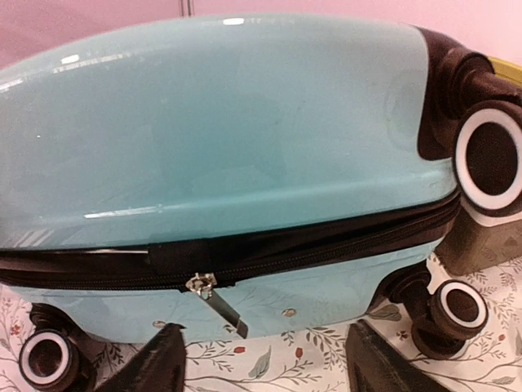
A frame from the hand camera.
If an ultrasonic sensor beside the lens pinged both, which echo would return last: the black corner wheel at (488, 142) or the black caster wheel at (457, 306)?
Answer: the black caster wheel
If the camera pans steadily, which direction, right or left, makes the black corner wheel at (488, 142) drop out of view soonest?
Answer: left
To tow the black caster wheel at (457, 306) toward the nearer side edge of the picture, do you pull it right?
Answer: yes
